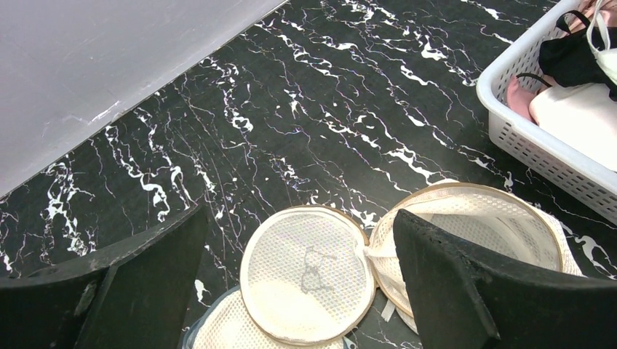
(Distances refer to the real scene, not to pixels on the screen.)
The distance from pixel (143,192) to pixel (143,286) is 435 millimetres.
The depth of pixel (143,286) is 92 millimetres.
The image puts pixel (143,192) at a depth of 480 millimetres.
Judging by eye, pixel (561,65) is 343 millimetres from the camera.
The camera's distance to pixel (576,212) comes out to 354 millimetres.
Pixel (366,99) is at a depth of 475 millimetres.
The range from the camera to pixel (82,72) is 503 millimetres.
